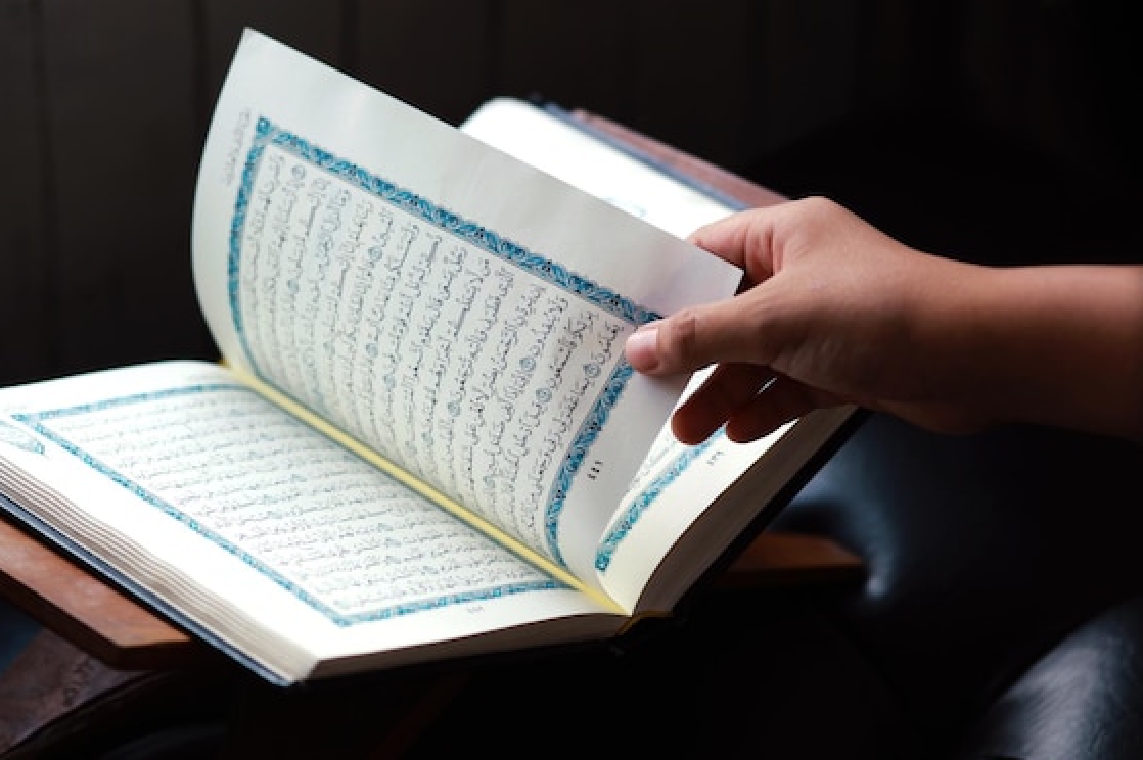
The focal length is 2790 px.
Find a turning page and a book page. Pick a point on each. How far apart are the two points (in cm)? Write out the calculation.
Turning page: pixel (434, 297), depth ≈ 100.3 cm
Book page: pixel (238, 515), depth ≈ 99.3 cm
Difference across the image ≈ 10.5 cm
Depth difference = 100.3 − 99.3 = 1.0 cm
Straight-line distance = √(difference across the image² + depth difference²) = √(10.5² + 1.0²) = 10.5 cm
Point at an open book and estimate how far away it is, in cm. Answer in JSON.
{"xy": [393, 391], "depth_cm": 103.0}
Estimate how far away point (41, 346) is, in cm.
134.4
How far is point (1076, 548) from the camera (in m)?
1.175
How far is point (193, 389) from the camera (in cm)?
109.7
